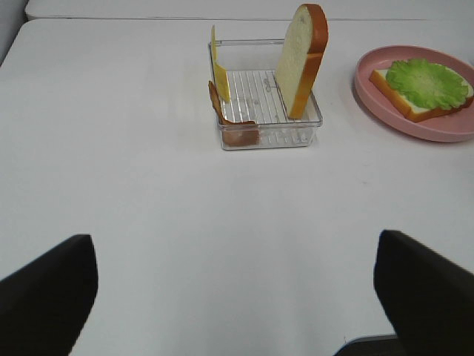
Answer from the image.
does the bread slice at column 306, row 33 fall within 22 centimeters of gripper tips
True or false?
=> false
